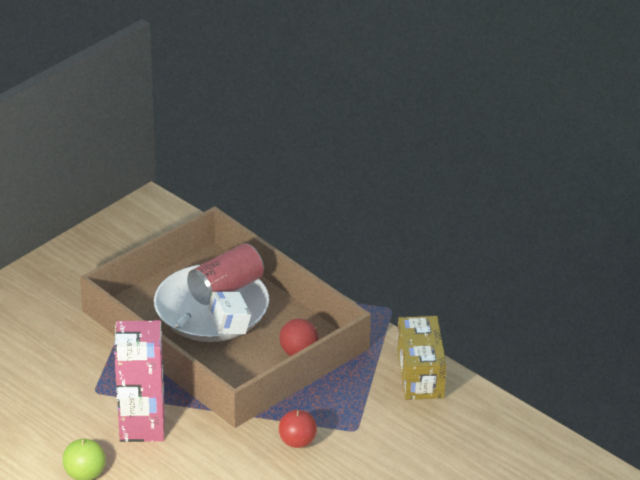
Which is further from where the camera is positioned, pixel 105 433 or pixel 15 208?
pixel 15 208

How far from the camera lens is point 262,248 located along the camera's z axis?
4029 millimetres

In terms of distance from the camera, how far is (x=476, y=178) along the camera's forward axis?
5518mm

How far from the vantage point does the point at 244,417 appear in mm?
3761

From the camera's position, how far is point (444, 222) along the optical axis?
5.379 metres

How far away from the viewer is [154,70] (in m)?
5.868

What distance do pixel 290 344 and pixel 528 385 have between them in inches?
46.84

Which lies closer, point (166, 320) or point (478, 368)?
point (166, 320)

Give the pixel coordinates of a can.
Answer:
[225, 273]

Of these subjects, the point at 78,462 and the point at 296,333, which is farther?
the point at 296,333

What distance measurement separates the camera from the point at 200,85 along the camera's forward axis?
5.817 m

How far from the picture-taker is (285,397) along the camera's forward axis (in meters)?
3.815

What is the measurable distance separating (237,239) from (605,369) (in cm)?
120.3

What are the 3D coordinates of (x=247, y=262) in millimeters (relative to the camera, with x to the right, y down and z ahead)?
(-123, 38, 3930)

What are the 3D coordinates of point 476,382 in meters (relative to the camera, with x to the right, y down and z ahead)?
(0.259, 0.236, 3.854)

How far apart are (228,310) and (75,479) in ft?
1.314

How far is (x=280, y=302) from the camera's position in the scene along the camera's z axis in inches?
157.82

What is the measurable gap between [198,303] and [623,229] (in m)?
1.649
